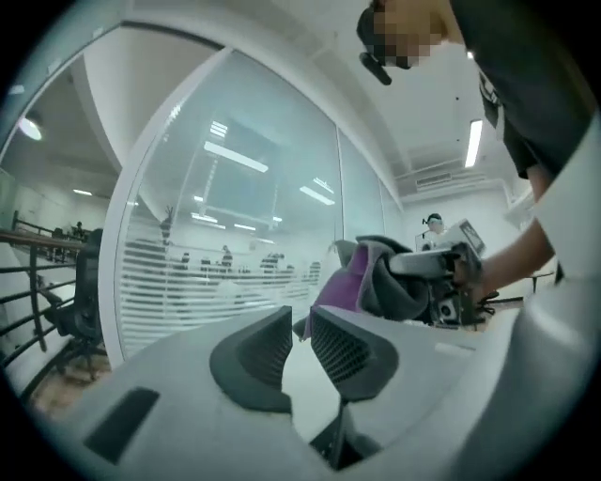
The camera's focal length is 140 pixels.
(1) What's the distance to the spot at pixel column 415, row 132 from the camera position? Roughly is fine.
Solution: 172 centimetres
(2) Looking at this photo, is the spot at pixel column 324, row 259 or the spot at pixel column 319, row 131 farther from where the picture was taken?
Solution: The spot at pixel column 319, row 131
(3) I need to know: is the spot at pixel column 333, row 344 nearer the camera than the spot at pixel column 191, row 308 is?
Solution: Yes
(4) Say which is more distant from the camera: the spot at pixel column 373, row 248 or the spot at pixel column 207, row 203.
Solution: The spot at pixel column 207, row 203
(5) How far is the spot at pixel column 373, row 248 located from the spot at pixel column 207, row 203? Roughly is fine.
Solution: 51 centimetres
